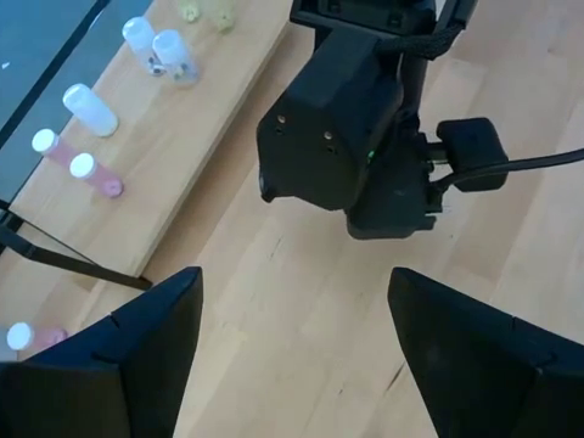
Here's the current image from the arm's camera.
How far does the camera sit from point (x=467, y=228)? Approximately 41.4 cm.
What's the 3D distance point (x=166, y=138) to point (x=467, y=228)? Approximately 34.2 cm.
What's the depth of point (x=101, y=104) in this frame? Approximately 43.3 cm.
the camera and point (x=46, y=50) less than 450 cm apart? Yes.
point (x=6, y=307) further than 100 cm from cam No.
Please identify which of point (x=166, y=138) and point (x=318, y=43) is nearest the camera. Point (x=318, y=43).
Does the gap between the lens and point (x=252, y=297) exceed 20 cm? Yes.
